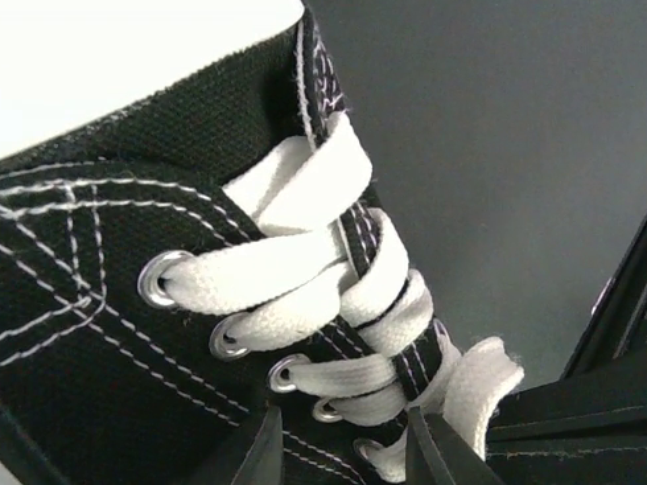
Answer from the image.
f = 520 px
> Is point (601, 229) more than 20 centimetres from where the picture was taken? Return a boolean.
True
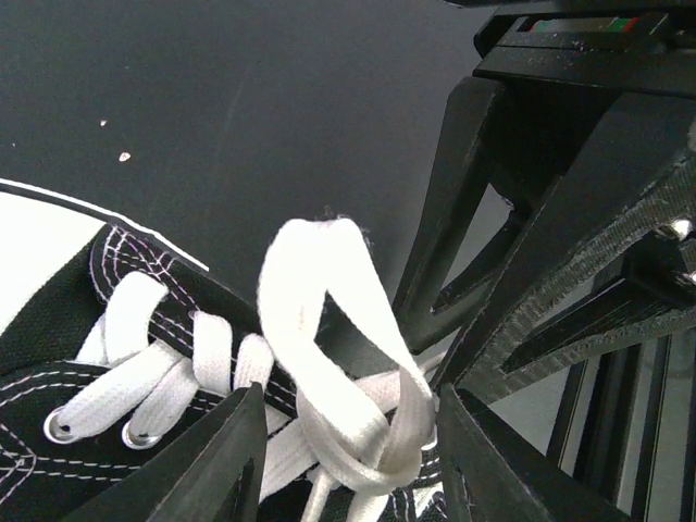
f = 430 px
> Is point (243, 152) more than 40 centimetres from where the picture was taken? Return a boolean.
False
